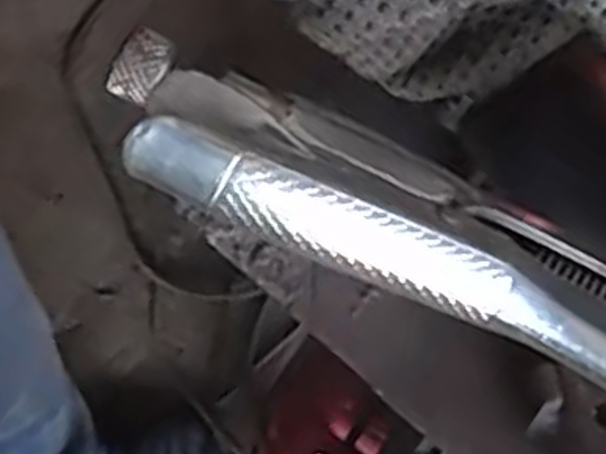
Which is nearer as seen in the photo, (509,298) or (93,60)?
(509,298)

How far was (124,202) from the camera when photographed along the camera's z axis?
128.7cm

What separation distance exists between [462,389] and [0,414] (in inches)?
18.53

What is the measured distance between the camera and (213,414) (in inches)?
44.97

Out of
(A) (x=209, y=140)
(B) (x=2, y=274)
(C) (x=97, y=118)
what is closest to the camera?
(A) (x=209, y=140)

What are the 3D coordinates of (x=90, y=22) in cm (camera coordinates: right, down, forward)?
(-28.7, -27.7, 144.4)

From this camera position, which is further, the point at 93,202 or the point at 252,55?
the point at 252,55

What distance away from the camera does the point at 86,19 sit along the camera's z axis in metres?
1.444

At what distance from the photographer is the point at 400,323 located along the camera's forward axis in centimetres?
28.7

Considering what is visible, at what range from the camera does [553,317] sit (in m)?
0.175

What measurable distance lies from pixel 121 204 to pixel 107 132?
0.129 m

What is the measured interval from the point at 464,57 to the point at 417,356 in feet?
0.271

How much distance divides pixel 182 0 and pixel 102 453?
662mm

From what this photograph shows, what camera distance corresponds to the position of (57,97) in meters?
1.392

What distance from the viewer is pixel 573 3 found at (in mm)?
227

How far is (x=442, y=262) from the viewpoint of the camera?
6.82 inches

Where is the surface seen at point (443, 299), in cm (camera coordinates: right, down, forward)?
(2.4, 1.2, 17.5)

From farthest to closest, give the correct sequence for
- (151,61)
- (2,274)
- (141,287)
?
1. (141,287)
2. (2,274)
3. (151,61)

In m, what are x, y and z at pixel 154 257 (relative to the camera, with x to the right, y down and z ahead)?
(-0.177, 0.037, 1.255)

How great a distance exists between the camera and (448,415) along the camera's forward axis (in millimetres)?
276

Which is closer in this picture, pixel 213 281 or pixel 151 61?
pixel 151 61

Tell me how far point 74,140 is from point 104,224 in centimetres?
14.3

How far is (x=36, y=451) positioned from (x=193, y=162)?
822mm
